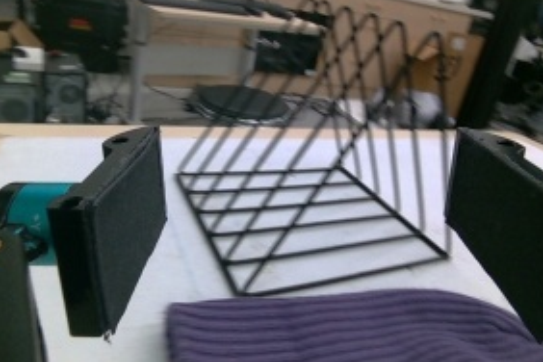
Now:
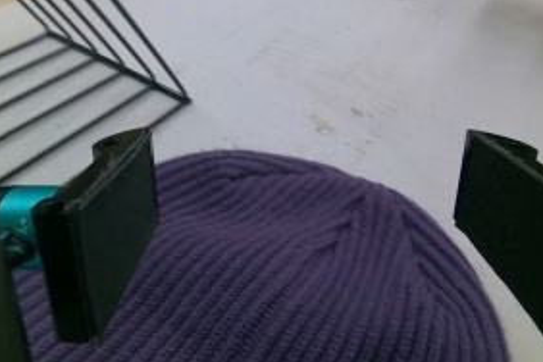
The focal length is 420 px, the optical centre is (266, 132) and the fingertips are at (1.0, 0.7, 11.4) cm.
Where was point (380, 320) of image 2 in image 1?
out of view
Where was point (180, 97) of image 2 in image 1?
[441, 251]
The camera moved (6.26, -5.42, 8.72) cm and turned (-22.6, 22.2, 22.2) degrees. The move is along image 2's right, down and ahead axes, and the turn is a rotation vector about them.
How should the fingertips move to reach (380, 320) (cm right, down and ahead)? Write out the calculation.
Match in image 1: out of view, so can't triangulate
Depth by eye ≈ 15.3 cm
Right of the camera = (x − centre x) × depth ÷ focal length = (380 − 266) × 15.3 ÷ 420 = 4.2 cm
Down from the camera = (y − centre y) × depth ÷ focal length = (320 − 132) × 15.3 ÷ 420 = 6.8 cm
From the fingertips = (right, down, depth) − fingertips = (4.2, 6.8, 15.3) − (1.0, 0.7, 11.4) = (3.2, 6.1, 3.9) cm
If I closed now, would that point be between the fingertips? no
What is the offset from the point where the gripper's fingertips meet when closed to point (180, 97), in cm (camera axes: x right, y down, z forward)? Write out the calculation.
Match in image 1: (441, 251)
Lens distortion: small
Without the rotation = (441, 251) rotated by (22.6, -22.2, -22.2) degrees = (268, 43)
Parallax in x = 268 − 180 = 88 px
Pixels from centre = 268 − 266 = 2 px
Depth = (focal length × move right − pixels from centre × move ahead) ÷ parallax = (420 × 6.26 − 2 × 8.72) ÷ 88 = (2629.2 − 17.44) ÷ 88 = 2611.76 ÷ 88 = 29.7 cm
Right of the camera = (x − centre x) × depth ÷ focal length = (180 − 266) × 29.7 ÷ 420 = -6.1 cm
Down from the camera = (y − centre y) × depth ÷ focal length = (97 − 132) × 29.7 ÷ 420 = -2.5 cm
From the fingertips = (right, down, depth) − fingertips = (-6.1, -2.5, 29.7) − (1.0, 0.7, 11.4) = (-7.1, -3.2, 18.3) cm
If I closed now, would that point be between the fingertips? no
